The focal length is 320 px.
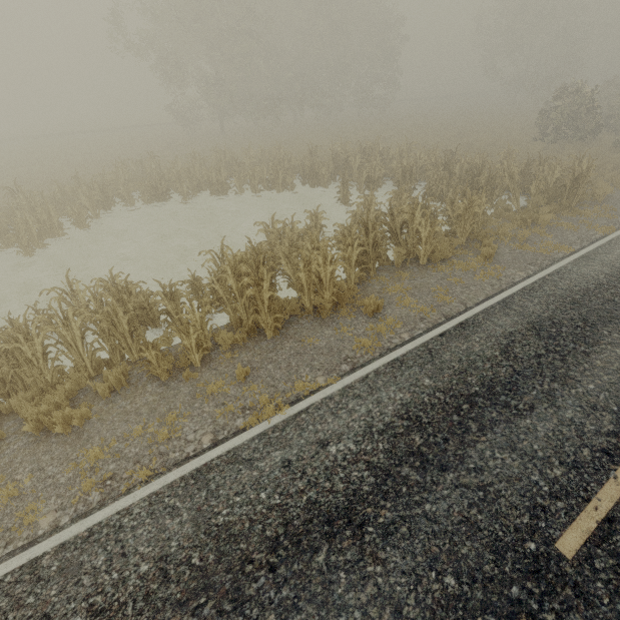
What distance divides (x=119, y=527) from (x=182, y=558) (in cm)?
107

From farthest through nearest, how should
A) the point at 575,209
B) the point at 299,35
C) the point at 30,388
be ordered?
the point at 299,35, the point at 575,209, the point at 30,388

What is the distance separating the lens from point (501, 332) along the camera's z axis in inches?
279

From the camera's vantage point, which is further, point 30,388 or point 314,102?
point 314,102

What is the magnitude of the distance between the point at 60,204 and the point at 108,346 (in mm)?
13517

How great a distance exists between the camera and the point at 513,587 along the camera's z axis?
3607mm

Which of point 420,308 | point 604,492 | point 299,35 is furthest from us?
point 299,35

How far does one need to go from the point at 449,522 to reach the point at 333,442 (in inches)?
73.2

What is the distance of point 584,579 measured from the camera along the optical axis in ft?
11.9

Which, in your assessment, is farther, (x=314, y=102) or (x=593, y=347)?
(x=314, y=102)

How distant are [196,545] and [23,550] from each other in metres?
2.35

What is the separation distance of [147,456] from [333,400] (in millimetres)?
3276

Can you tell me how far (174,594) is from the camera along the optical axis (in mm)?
3750

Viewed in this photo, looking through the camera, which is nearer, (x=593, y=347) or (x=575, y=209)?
(x=593, y=347)

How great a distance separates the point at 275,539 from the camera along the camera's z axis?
4.13 metres

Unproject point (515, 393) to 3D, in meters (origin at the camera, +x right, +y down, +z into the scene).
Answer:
(3.65, 1.48, 5.71)

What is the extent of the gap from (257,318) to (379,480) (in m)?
3.93

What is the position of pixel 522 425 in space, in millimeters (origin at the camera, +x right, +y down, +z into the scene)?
(3432, 1858, 5196)

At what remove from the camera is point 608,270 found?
885cm

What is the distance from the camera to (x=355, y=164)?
1809 cm

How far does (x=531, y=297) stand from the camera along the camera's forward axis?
8074 millimetres
